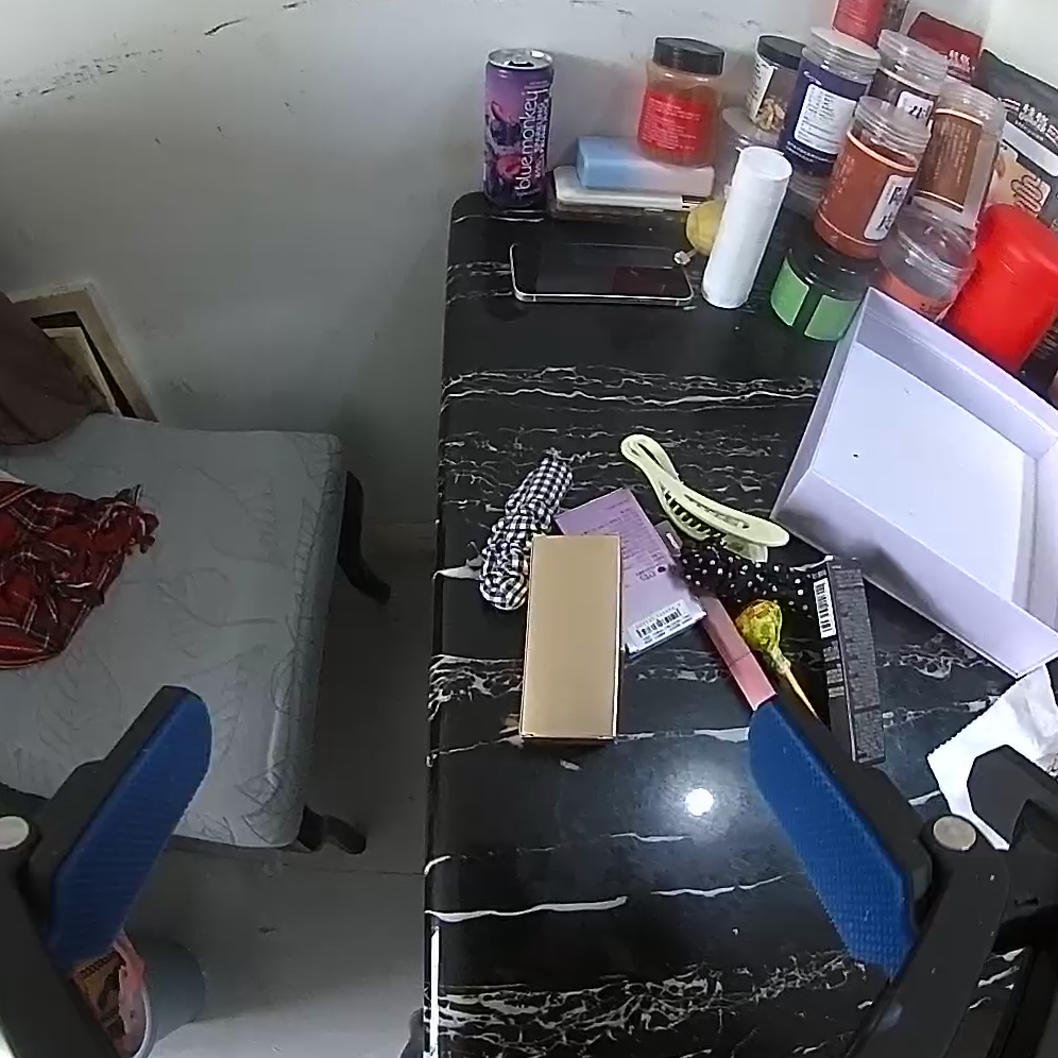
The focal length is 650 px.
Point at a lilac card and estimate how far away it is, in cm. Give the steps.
Position in the image: (661, 607)
Endpoints: (592, 500), (669, 637)
Size in pixels = √((669 − 592)² + (637 − 500)²) = 157 px
Physical size ≈ 8.9 cm
Depth = focal length × physical size / size in pixels = 650 × 8.9 / 157 = 36.8 cm
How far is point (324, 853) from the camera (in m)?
0.918
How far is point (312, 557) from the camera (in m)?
0.696
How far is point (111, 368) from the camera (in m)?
0.758
